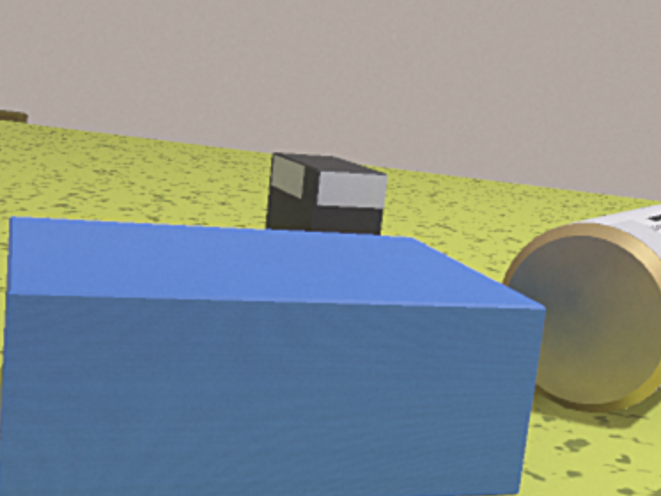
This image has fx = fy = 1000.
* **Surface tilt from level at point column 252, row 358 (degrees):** 90 degrees
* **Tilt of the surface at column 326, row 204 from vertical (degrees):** 0 degrees
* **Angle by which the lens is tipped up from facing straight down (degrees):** 80 degrees
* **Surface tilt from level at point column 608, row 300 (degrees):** 90 degrees
